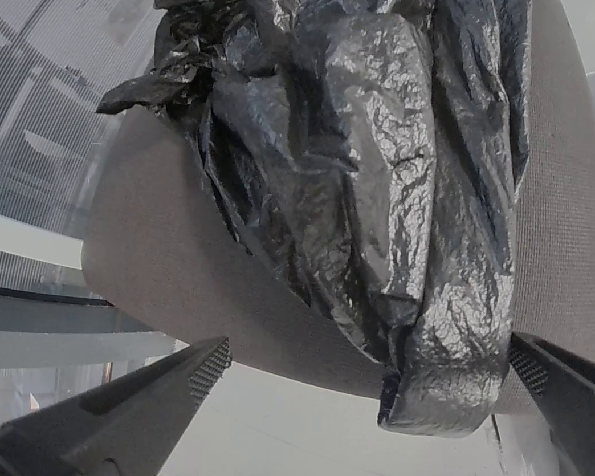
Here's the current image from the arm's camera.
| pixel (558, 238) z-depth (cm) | 9.8 |
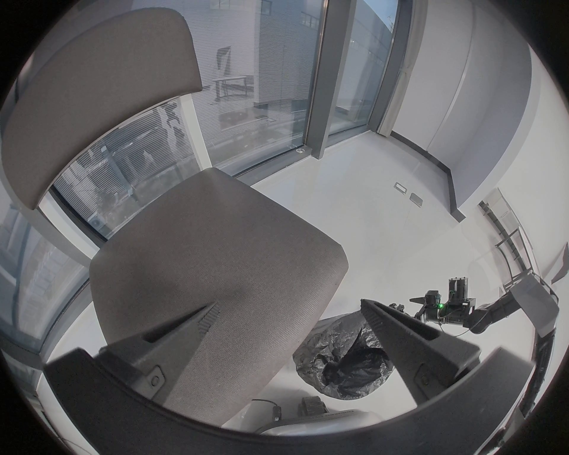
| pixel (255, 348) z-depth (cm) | 14.0 |
